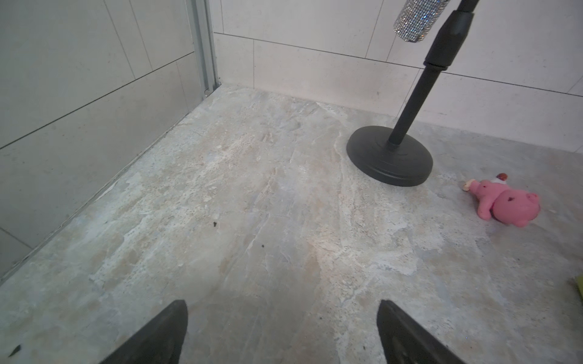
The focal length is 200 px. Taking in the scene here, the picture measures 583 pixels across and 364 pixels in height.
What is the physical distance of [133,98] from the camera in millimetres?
285

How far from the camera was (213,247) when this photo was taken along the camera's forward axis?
0.601 feet

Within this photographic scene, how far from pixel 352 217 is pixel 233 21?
39.7cm

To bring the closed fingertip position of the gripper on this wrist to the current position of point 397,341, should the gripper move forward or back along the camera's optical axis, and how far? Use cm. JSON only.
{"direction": "back", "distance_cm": 1.7}

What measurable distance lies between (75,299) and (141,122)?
0.24m

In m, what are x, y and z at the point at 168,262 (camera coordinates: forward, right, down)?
(0.172, -0.096, 0.054)

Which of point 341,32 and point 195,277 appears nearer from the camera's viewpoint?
point 195,277

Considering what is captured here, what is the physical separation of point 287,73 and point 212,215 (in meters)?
0.34

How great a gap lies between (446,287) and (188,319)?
0.21m

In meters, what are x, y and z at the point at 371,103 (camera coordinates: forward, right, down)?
(0.411, 0.183, -0.172)

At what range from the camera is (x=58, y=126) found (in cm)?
20.9

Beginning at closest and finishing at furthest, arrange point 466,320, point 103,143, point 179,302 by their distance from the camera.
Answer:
point 179,302
point 466,320
point 103,143

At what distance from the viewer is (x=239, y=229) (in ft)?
0.65

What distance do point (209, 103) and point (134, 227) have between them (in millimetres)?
241

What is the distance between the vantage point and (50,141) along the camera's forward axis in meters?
0.20

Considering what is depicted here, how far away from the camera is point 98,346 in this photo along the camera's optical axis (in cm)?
13.2

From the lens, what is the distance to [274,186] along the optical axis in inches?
9.40

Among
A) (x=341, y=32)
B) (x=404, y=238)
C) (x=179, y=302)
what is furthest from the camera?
(x=341, y=32)

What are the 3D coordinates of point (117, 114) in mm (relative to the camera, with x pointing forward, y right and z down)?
(266, -216, -98)

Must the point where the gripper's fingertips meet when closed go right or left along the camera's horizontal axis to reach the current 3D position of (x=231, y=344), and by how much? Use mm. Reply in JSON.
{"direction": "left", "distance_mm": 33}

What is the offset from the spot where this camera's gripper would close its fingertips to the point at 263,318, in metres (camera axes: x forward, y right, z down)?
(0.056, -0.012, 0.035)

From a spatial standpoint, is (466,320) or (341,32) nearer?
(466,320)

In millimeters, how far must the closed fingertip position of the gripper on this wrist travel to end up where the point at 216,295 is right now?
84

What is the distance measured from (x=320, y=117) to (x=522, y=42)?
12.51 inches

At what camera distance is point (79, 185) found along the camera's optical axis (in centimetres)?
23.8

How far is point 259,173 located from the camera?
25.1cm

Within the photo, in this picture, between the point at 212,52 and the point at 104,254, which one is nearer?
the point at 104,254
